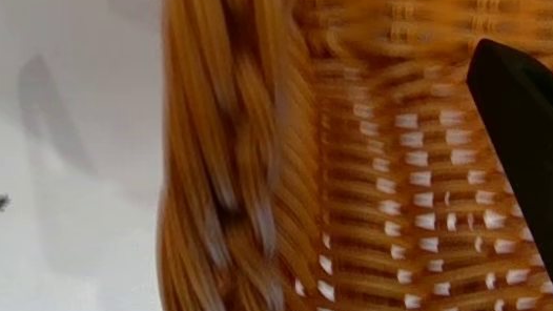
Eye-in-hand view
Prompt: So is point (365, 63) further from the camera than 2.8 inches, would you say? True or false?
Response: true

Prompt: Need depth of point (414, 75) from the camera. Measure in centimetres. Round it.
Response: 17 centimetres

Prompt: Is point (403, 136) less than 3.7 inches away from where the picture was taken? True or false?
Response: false

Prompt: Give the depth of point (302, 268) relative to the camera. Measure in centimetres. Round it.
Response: 13 centimetres

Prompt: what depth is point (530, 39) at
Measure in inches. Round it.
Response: 7 inches

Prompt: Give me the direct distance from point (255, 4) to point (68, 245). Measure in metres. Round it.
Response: 0.14 metres

